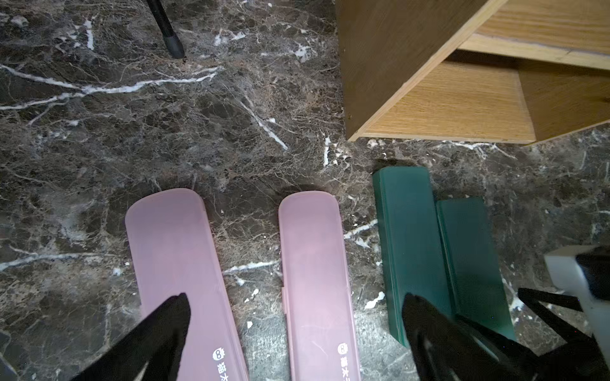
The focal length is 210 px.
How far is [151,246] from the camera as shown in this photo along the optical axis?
0.705 feet

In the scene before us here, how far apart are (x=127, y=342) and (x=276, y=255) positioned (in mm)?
191

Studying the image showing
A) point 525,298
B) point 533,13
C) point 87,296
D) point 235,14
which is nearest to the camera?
point 533,13

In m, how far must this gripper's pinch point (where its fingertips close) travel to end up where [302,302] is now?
0.151

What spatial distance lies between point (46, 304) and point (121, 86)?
0.227m

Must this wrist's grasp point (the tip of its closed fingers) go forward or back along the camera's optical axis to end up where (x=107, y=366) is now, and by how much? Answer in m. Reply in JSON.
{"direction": "back", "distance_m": 0.036}

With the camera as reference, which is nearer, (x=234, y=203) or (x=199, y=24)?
(x=234, y=203)

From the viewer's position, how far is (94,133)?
0.241 metres

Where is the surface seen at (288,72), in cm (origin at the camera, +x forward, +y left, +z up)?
(30.2, 1.5, 14.9)

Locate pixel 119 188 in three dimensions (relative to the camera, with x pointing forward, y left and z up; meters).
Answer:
(0.235, 0.198, -0.004)

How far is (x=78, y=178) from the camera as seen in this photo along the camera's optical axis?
0.230m

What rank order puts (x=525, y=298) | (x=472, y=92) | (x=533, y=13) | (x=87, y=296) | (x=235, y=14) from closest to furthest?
(x=533, y=13)
(x=87, y=296)
(x=525, y=298)
(x=235, y=14)
(x=472, y=92)

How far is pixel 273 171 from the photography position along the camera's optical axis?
27.1cm

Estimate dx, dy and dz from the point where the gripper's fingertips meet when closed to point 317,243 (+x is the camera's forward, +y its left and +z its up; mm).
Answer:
(149, -21, -12)

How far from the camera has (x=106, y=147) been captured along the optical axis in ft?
0.790

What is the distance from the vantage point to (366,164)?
29.7 cm

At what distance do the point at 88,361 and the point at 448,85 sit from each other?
0.536 m

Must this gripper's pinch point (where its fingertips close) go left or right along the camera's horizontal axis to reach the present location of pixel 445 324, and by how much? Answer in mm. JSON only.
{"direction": "right", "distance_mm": 50}

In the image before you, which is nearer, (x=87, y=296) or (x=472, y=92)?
(x=87, y=296)

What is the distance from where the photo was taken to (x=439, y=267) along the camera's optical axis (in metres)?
0.255

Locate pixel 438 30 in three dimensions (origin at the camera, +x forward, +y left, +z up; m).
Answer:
(0.146, -0.095, 0.099)

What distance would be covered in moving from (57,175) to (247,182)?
0.644 feet

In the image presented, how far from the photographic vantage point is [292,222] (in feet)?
0.803

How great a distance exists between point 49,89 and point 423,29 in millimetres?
385

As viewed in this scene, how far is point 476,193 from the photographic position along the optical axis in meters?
0.321

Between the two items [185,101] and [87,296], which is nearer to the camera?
[87,296]

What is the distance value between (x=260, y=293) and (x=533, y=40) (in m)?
0.305
